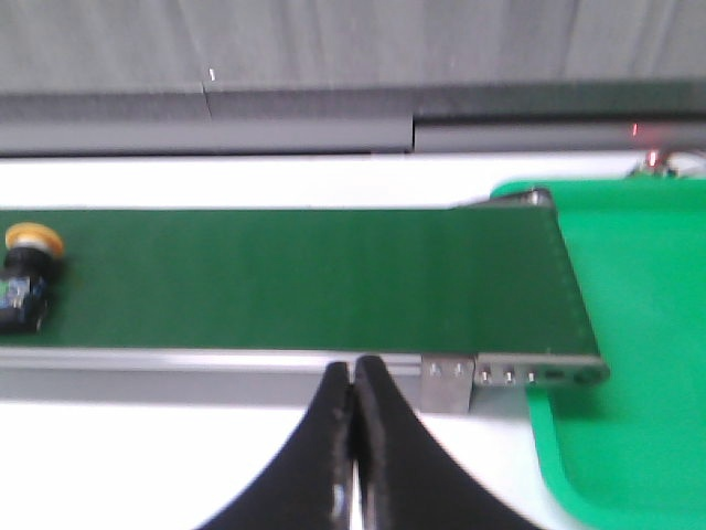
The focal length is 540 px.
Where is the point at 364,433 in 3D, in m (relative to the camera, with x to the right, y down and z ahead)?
(0.002, 0.029, 0.087)

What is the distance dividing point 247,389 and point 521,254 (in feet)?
0.749

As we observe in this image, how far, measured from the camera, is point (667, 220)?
51.4 cm

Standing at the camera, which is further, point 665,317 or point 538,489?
point 665,317

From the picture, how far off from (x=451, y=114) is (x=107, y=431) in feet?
1.424

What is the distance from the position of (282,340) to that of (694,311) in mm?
329

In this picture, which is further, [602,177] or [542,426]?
[602,177]

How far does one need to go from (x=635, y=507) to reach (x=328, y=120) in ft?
1.467

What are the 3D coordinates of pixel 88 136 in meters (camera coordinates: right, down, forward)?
(-0.301, -0.134, 0.633)

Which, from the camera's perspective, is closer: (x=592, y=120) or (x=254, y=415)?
(x=254, y=415)

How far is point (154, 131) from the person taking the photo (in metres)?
0.625

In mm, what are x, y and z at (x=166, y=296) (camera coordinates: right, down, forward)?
(-132, 32, 392)

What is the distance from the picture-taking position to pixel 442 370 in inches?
13.72

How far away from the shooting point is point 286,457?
0.252 ft

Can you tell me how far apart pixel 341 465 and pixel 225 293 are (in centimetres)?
32.8

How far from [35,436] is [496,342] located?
332mm

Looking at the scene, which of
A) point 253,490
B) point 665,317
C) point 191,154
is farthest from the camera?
point 191,154

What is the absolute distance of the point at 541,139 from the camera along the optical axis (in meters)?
0.608

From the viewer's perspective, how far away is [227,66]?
1.930 ft

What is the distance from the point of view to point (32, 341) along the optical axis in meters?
0.369

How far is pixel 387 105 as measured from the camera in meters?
0.575

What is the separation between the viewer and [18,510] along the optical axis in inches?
14.02

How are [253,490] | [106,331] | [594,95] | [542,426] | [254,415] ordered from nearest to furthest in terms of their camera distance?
[253,490]
[542,426]
[106,331]
[254,415]
[594,95]
